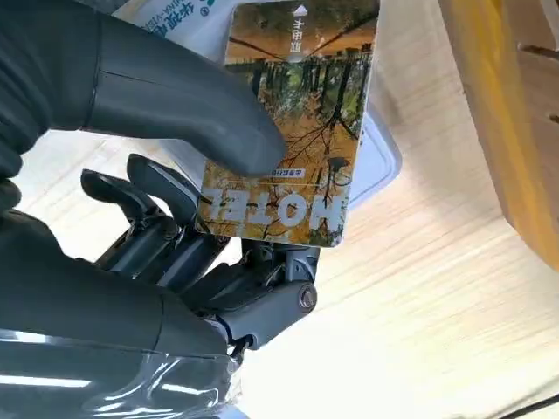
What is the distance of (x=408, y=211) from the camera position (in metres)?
0.227

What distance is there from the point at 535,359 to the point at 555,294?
0.075m

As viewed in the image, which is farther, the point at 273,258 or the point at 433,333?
the point at 433,333

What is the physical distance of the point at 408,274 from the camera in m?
0.251

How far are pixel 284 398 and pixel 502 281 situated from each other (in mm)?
190

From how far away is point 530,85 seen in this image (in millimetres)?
130

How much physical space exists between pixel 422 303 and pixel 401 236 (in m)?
0.065

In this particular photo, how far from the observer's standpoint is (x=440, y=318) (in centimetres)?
27.6

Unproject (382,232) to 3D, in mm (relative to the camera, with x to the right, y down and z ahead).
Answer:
(63, 14, 231)

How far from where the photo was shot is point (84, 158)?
0.196 meters

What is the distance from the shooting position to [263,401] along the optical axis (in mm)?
303

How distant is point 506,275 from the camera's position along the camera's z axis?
0.859 feet

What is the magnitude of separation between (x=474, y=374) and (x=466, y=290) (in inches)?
4.03

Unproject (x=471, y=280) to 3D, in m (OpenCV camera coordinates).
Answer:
(0.134, 0.050, 0.261)

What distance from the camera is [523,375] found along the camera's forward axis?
0.323 metres

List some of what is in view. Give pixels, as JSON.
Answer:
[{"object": "card", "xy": [296, 130]}]

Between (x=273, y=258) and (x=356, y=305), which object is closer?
(x=273, y=258)

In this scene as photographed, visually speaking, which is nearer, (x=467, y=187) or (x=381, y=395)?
(x=467, y=187)
